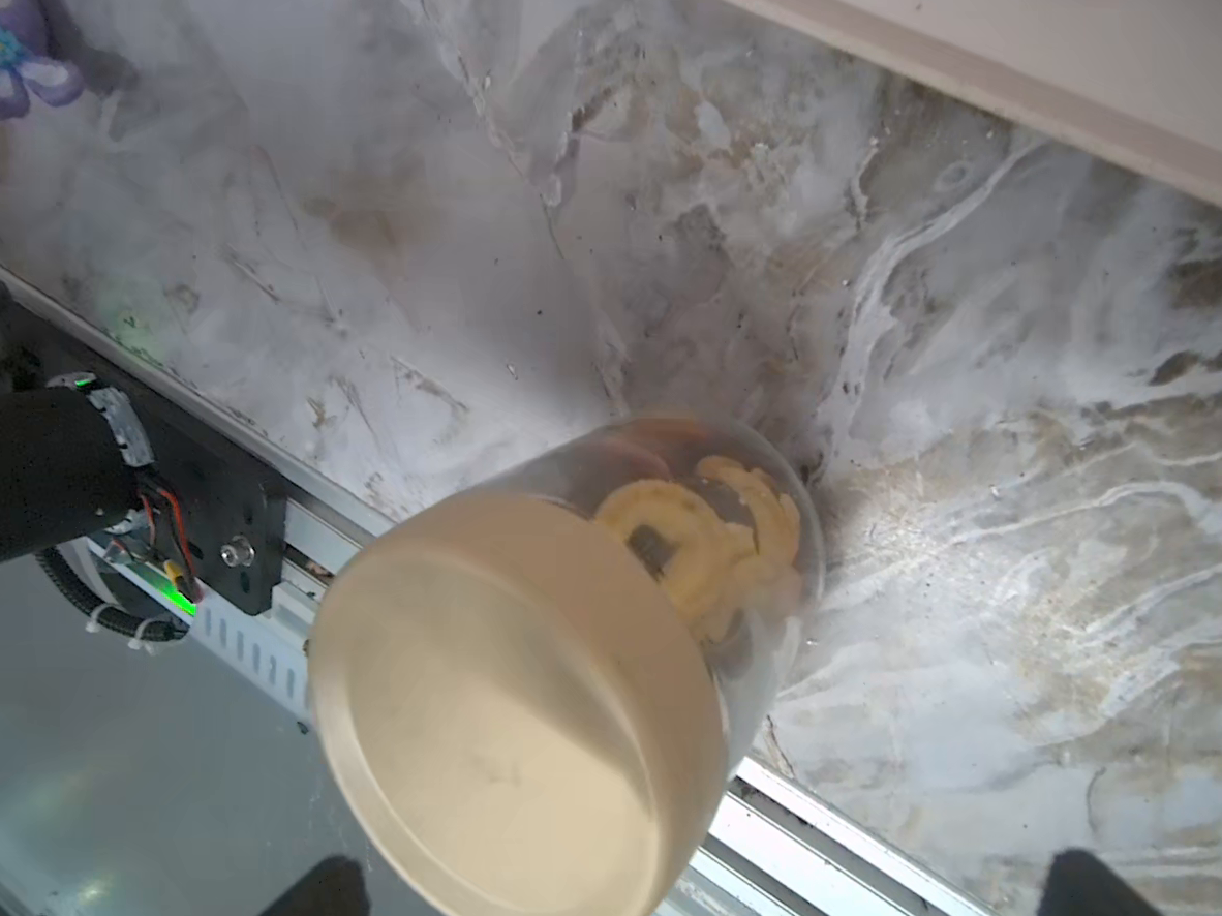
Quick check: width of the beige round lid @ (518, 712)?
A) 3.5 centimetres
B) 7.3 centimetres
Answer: B
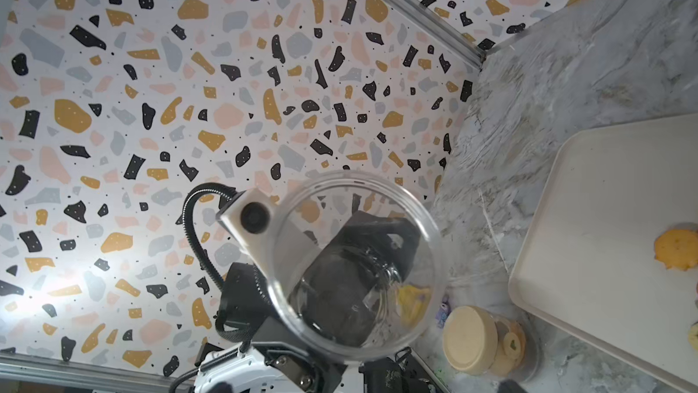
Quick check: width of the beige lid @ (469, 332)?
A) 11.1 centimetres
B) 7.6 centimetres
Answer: B
